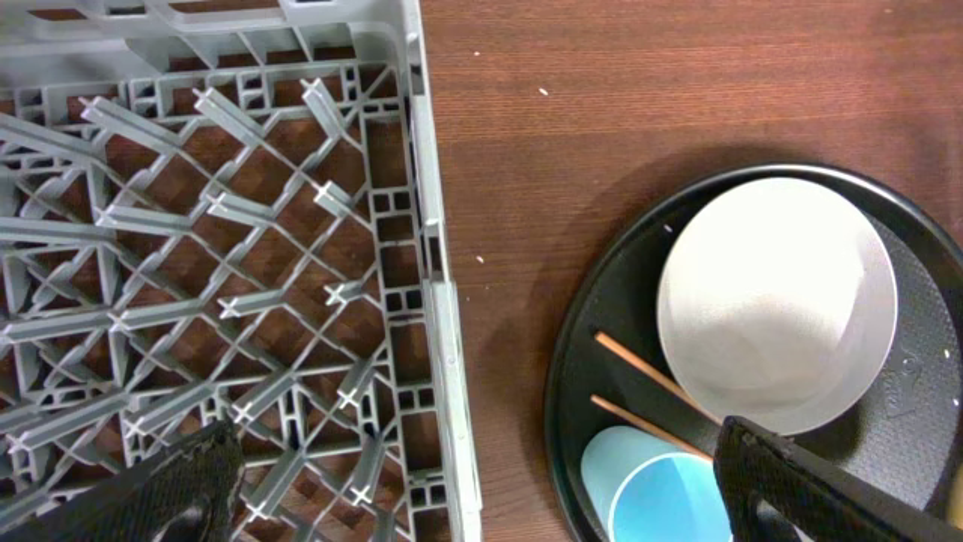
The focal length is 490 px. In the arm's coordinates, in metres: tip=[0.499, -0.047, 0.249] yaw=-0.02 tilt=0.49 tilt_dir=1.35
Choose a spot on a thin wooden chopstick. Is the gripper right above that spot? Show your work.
Thin wooden chopstick: at (604, 339)
Spot straight below the gripper: (449, 345)
Error right in the image ≈ 0.114 m
Error up in the image ≈ -0.009 m
Image right, in the arm's axes = (cos(yaw), sin(yaw)) = (cos(-0.02), sin(-0.02)) = (1.000, -0.020)
Image up, in the arm's axes = (-sin(yaw), cos(yaw)) = (0.020, 1.000)
Move = error right × image right + error up × image up = 0.114 × (1.000, -0.020) + (-0.009) × (0.020, 1.000) = (0.114, -0.011) m
Target = tip + move = (0.499, -0.047) + (0.114, -0.011) = (0.613, -0.058) m
Distance to move = √(0.114² + (-0.011)²) = 0.115 m
Lined up (within 0.02 m)? 0.115 ≥ 0.02, so no
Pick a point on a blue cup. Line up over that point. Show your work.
Blue cup: at (650, 482)
Spot straight below the gripper: (449, 345)
Error right in the image ≈ 0.137 m
Error up in the image ≈ -0.100 m
Image right, in the arm's axes = (cos(yaw), sin(yaw)) = (cos(-0.02), sin(-0.02)) = (1.000, -0.020)
Image up, in the arm's axes = (-sin(yaw), cos(yaw)) = (0.020, 1.000)
Move = error right × image right + error up × image up = 0.137 × (1.000, -0.020) + (-0.100) × (0.020, 1.000) = (0.135, -0.103) m
Target = tip + move = (0.499, -0.047) + (0.135, -0.103) = (0.634, -0.150) m
Distance to move = √(0.135² + (-0.103)²) = 0.170 m
Lined up before the move (within 0.02 m)? 0.170 ≥ 0.02, so no
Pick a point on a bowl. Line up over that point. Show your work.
Bowl: at (777, 303)
Spot straight below the gripper: (449, 345)
Error right in the image ≈ 0.252 m
Error up in the image ≈ 0.018 m
Image right, in the arm's axes = (cos(yaw), sin(yaw)) = (cos(-0.02), sin(-0.02)) = (1.000, -0.020)
Image up, in the arm's axes = (-sin(yaw), cos(yaw)) = (0.020, 1.000)
Move = error right × image right + error up × image up = 0.252 × (1.000, -0.020) + 0.018 × (0.020, 1.000) = (0.252, 0.013) m
Target = tip + move = (0.499, -0.047) + (0.252, 0.013) = (0.751, -0.034) m
Distance to move = √(0.252² + 0.013²) = 0.252 m
Lined up before the move (within 0.02 m)? 0.252 ≥ 0.02, so no
